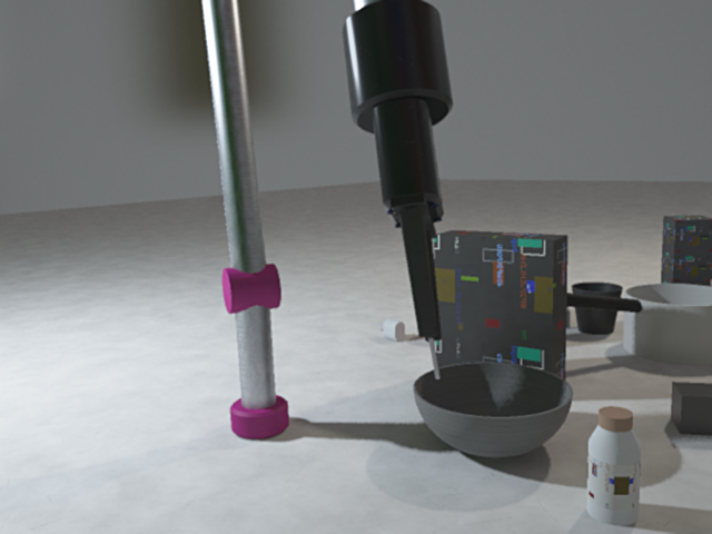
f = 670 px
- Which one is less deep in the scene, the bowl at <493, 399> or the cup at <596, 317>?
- The bowl.
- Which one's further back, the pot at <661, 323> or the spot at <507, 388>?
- The pot at <661, 323>.
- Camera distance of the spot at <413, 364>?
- Roughly 1088 mm.
